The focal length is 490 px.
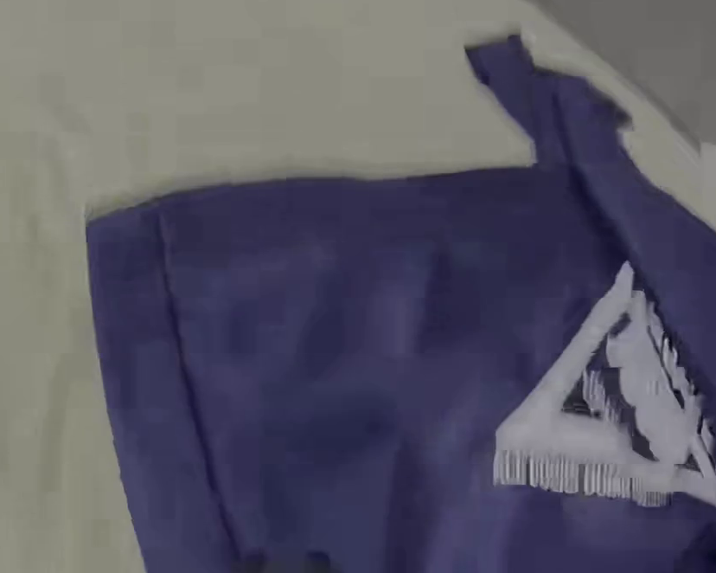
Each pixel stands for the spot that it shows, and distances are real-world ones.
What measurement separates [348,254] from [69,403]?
0.546ft

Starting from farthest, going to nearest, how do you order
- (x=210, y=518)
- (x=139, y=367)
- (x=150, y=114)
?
1. (x=150, y=114)
2. (x=139, y=367)
3. (x=210, y=518)

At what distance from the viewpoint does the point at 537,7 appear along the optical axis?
0.717 metres

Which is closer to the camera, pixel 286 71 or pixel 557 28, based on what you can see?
pixel 286 71

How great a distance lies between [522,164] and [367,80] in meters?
0.148

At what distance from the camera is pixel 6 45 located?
395 millimetres

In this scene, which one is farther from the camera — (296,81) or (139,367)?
(296,81)

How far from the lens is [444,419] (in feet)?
0.770

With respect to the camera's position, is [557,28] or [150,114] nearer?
[150,114]

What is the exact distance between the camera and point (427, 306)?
0.266m

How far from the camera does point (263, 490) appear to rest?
197mm

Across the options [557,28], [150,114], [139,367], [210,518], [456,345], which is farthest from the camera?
[557,28]

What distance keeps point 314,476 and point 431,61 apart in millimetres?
413

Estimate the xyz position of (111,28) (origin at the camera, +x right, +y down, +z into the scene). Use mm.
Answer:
(-240, -275, 424)

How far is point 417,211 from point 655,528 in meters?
0.234

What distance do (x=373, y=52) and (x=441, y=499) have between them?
40.6cm

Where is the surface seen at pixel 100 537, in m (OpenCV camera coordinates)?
(-0.105, 0.102, 0.165)

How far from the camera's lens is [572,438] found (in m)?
0.242

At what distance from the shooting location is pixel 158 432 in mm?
199

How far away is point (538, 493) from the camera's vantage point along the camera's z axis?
0.222 meters

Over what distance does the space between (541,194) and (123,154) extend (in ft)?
0.985

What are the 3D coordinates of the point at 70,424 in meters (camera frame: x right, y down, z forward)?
(-0.130, 0.060, 0.190)

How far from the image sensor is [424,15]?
55.7cm
